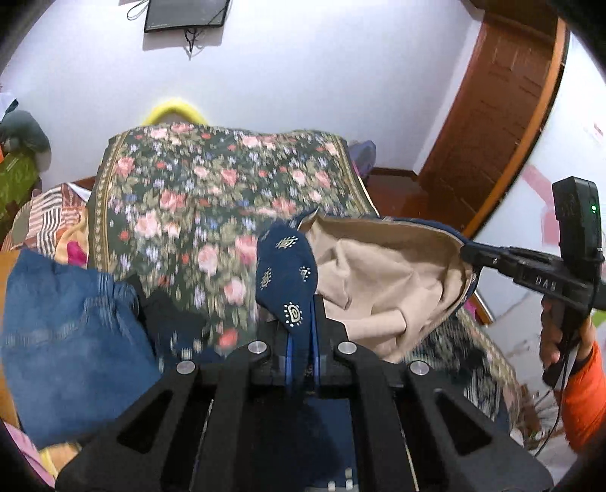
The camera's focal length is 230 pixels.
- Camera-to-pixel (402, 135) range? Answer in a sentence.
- It's 67.7 inches away.
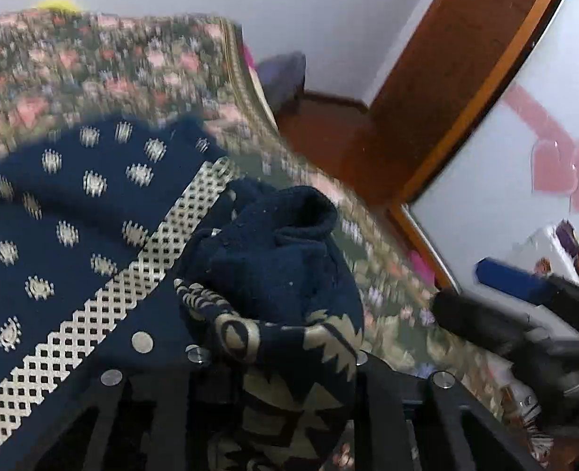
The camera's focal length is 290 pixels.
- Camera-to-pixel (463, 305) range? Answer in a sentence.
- It's 3.7 inches away.
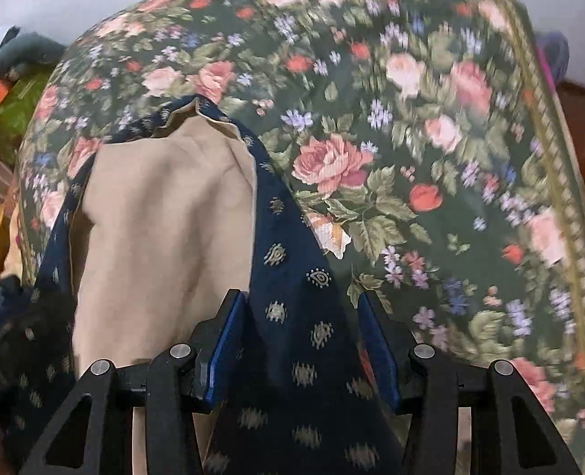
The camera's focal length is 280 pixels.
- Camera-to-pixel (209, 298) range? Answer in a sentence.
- It's 5.5 inches away.
